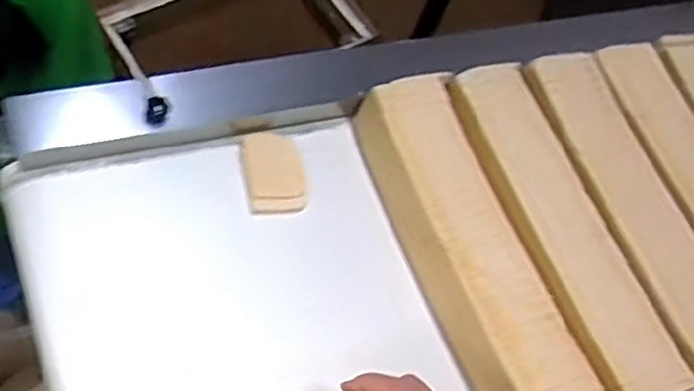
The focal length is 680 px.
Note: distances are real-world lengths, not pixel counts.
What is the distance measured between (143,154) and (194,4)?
61.64 inches

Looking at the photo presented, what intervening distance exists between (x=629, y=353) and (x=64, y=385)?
495mm

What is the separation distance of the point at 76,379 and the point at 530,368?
0.376m

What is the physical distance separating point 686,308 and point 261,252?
15.48 inches

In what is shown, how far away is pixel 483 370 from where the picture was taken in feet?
2.006

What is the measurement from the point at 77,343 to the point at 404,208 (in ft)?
1.069

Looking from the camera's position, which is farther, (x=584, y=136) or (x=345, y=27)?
(x=345, y=27)

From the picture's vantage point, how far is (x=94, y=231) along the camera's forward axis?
58.2cm

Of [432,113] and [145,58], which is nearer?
[432,113]

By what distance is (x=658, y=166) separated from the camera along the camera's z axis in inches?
29.57

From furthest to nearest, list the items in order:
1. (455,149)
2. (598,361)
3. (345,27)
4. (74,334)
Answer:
1. (345,27)
2. (455,149)
3. (598,361)
4. (74,334)

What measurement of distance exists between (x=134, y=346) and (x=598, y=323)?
0.411 meters

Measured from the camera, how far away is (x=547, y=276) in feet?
2.132

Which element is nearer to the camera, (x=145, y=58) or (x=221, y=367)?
(x=221, y=367)

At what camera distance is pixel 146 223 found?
60.8 cm

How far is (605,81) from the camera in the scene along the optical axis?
789 millimetres

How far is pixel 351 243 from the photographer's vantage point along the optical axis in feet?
2.184

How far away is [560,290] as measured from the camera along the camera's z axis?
646mm

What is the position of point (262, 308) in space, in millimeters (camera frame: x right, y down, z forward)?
(-80, 105, 627)

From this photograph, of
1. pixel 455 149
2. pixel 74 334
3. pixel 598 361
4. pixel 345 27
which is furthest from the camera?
pixel 345 27

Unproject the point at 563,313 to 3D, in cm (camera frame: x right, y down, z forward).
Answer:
(17.8, 10.5, 63.4)

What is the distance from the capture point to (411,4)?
1.892 metres

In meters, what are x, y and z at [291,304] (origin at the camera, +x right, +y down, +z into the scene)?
(-0.054, 0.102, 0.633)
